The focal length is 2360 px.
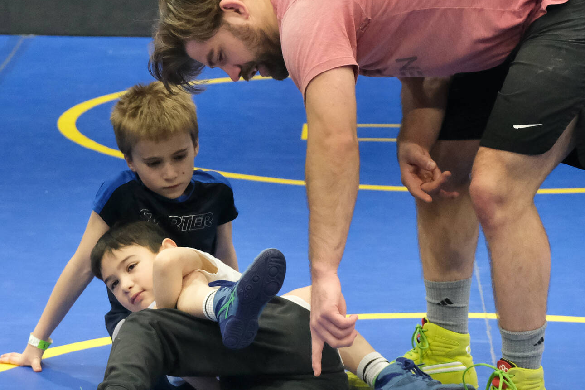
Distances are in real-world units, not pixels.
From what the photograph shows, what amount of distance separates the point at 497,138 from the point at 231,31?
2.34ft

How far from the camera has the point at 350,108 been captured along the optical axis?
16.3ft

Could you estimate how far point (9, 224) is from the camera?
376 inches

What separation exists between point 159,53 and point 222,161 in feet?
19.5

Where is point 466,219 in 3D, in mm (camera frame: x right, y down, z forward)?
(484, 68, 6567)

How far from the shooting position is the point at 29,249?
352 inches

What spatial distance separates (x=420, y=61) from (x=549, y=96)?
0.32 meters

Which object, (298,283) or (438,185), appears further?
(298,283)

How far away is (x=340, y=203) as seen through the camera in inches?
197

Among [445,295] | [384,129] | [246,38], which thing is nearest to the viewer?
[246,38]

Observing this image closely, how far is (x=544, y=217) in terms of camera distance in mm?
9962

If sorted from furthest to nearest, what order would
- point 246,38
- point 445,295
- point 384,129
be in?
1. point 384,129
2. point 445,295
3. point 246,38

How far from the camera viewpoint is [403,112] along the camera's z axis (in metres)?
6.43

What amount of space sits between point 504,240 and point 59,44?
11.9 metres

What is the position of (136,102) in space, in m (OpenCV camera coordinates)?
(-0.46, -0.27, 7.00)

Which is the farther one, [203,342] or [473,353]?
[473,353]

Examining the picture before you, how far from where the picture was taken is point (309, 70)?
4.97 meters

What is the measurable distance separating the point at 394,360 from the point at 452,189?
503 millimetres

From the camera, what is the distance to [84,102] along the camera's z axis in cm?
1400

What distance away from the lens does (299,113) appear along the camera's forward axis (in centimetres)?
1399

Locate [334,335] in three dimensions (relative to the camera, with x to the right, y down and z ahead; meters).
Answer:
(0.09, 0.30, 4.97)

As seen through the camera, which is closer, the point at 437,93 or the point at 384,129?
the point at 437,93

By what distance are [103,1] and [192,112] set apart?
1091 cm
